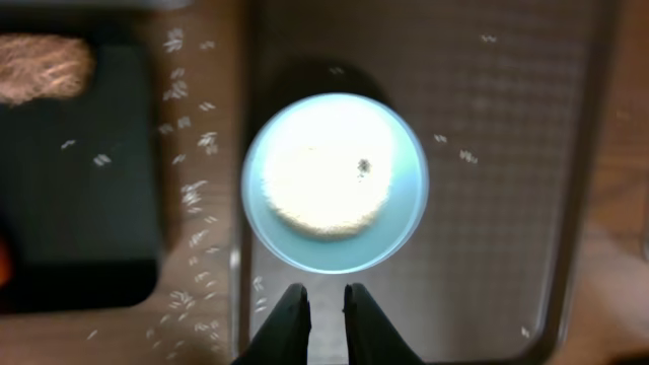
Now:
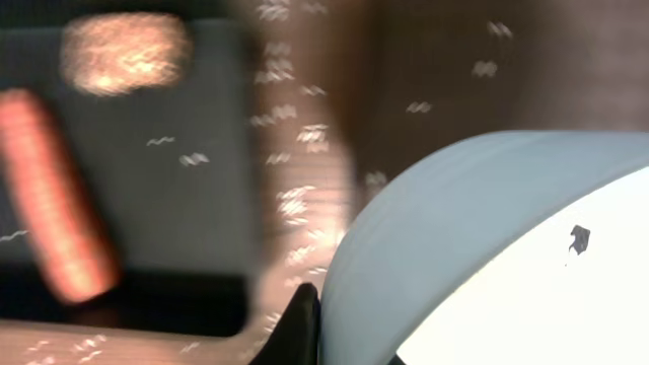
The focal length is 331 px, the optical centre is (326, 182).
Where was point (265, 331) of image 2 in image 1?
[169, 307]
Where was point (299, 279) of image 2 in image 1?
[196, 258]
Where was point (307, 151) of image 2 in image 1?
[202, 153]
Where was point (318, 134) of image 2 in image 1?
[209, 139]
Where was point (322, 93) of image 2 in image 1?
[212, 108]
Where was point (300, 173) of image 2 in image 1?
[197, 171]
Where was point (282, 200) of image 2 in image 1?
[182, 193]
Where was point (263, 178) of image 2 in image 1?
[165, 176]
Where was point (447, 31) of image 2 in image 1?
[304, 68]
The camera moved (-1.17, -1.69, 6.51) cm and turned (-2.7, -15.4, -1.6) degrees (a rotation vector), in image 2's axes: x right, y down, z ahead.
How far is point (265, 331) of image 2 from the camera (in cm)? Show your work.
Same point in image 1: (169, 307)
Lens distortion: small
Corrected for the turn = (169, 307) rotated by (2.7, 15.4, 1.6) degrees = (267, 277)
Disparity in y = 277 - 331 = -54 px
Pixels from centre = 277 - 182 = 95 px
Depth = (focal length * move down - pixels from centre * move ahead) / disparity = (331 * (-1.69) - 95 * 6.51) / (-54) = (-559.39 - 618.45) / (-54) = -1177.84 / (-54) = 21.8 cm
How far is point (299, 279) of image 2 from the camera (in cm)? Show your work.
Same point in image 1: (196, 258)
Lens distortion: small
Corrected for the turn = (196, 258) rotated by (2.7, 15.4, 1.6) degrees = (290, 235)
Disparity in y = 235 - 279 = -44 px
Pixels from centre = 235 - 182 = 53 px
Depth = (focal length * move down - pixels from centre * move ahead) / disparity = (331 * (-1.69) - 53 * 6.51) / (-44) = (-559.39 - 345.03) / (-44) = -904.42 / (-44) = 20.6 cm
